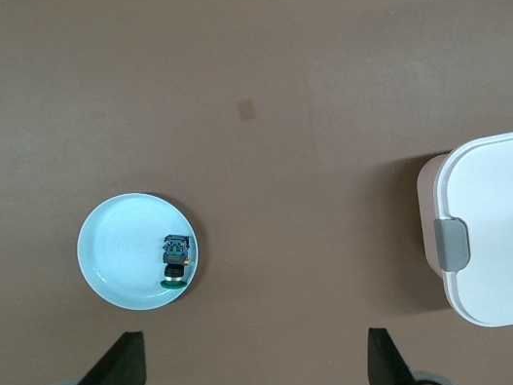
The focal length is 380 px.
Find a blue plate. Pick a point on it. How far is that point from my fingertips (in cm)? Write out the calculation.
Where the fingertips would meet: at (258, 336), depth ~ 16.4 cm
Blue plate: at (122, 235), depth ~ 59.0 cm
Ahead = object depth - fingertip depth = 59.0 - 16.4 = 42.6 cm
Right of the fingertips ~ -24.1 cm
Down from the fingertips ~ 0.4 cm
Straight-line distance = sqrt(ahead**2 + right**2 + down**2) = sqrt(42.6**2 + (-24.1)**2 + 0.4**2) = 48.9 cm
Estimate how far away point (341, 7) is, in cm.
56.0
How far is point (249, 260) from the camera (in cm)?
60.4
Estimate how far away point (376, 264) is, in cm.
61.0
